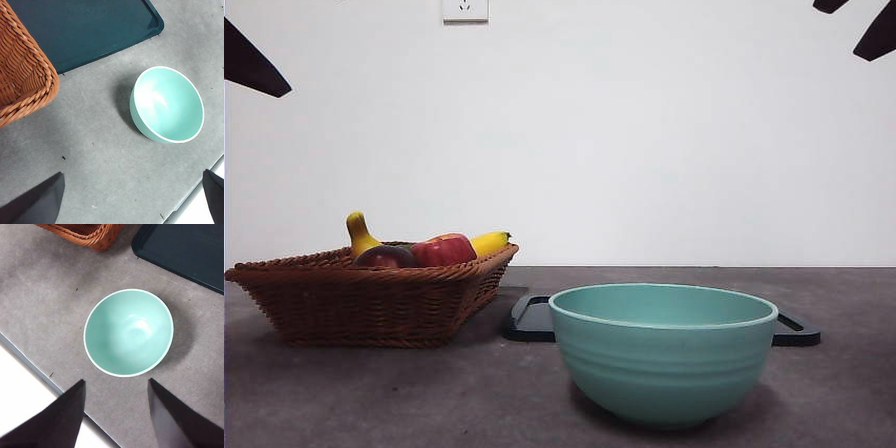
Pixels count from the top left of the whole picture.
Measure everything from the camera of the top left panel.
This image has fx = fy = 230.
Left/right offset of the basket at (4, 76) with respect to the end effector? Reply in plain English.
The side offset from the fingertips to the basket at (4, 76) works out to 0.164 m to the left.
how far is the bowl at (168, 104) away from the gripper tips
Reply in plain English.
The distance separating the bowl at (168, 104) from the fingertips is 0.285 m.
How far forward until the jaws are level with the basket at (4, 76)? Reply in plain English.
The basket at (4, 76) lies ahead of the gripper tips, along the gripper axis, by 0.187 m.
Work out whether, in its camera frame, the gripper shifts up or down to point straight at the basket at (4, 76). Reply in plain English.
To aim directly at the basket at (4, 76), the end effector must shift, in its own camera frame, up.
